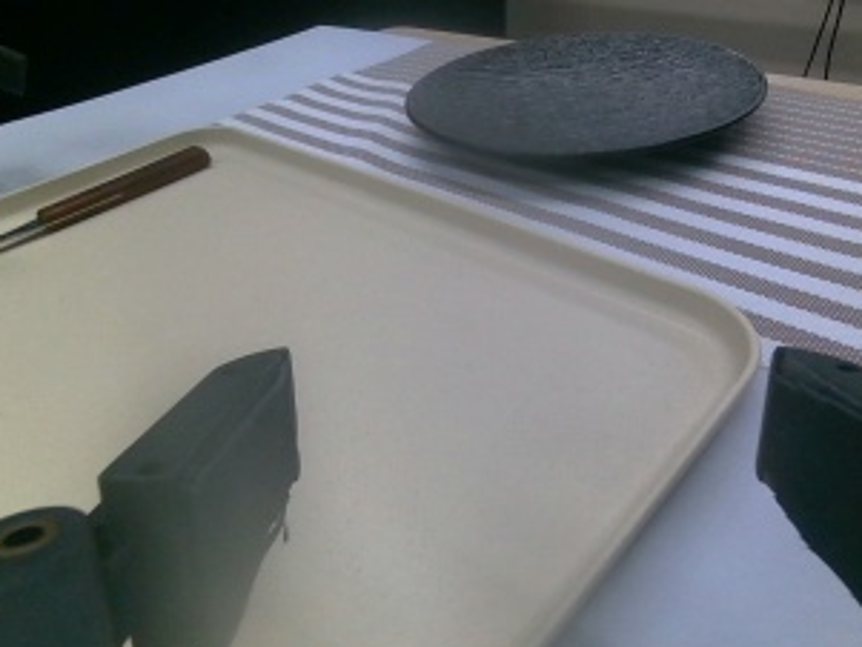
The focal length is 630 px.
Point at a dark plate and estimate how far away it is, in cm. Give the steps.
Pixel: (588, 93)
Opposite edges: (408, 95), (763, 95)
Span in pixels = 763 - 408 = 355 px
True span ≈ 20.2 cm
Distance from the camera = focal length * true span / span in pixels = 630 * 20.2 / 355 = 35.8 cm
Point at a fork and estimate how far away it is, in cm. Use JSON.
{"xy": [187, 161], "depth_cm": 36.7}
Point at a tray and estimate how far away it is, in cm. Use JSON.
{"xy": [519, 376], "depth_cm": 20.6}
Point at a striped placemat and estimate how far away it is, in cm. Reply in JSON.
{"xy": [831, 213], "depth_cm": 26.9}
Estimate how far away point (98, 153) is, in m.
0.42
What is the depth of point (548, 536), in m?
0.16
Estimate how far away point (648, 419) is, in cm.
18.5
